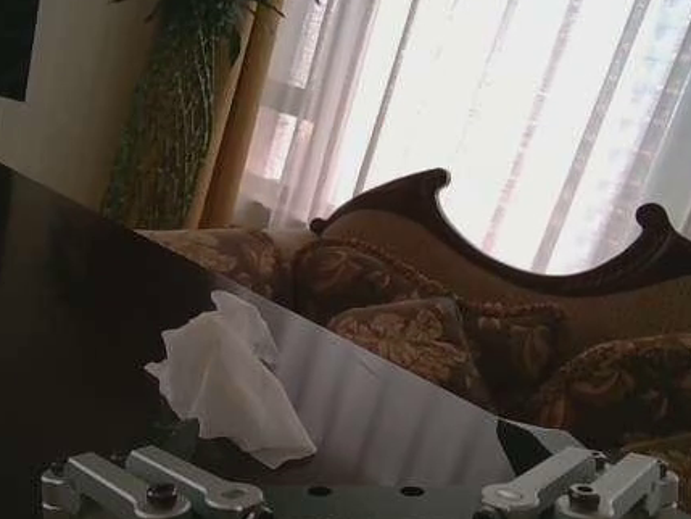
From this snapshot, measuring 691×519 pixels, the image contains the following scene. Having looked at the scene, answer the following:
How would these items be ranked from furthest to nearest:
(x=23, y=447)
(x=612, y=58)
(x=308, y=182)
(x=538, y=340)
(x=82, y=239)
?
(x=308, y=182)
(x=612, y=58)
(x=538, y=340)
(x=82, y=239)
(x=23, y=447)

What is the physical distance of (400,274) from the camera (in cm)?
159.3

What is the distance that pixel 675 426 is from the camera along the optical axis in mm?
1211

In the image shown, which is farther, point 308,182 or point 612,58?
point 308,182

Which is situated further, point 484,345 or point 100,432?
point 484,345

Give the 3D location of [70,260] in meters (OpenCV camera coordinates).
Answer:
(-0.229, 0.001, 0.514)

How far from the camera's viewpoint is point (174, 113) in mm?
2063

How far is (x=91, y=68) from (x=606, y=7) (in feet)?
6.573

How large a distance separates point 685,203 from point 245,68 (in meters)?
1.748

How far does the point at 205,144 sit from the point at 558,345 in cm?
134.2

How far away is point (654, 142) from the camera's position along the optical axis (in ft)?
6.619

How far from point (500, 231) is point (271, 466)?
6.753ft

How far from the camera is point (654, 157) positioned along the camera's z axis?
2019mm

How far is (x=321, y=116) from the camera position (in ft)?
8.622

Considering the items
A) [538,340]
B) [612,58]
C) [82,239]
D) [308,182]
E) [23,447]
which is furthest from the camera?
[308,182]

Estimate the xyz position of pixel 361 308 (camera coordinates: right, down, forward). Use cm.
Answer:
(3.8, 11.9, 151.6)

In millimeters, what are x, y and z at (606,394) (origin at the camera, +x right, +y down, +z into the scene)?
(527, 273, 1280)

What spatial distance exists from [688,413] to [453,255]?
686 mm

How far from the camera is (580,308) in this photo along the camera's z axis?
5.001 feet

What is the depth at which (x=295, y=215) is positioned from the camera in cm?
272.8

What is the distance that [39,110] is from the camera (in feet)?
8.301

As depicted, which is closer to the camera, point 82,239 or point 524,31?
point 82,239

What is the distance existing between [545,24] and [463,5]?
1.014 feet
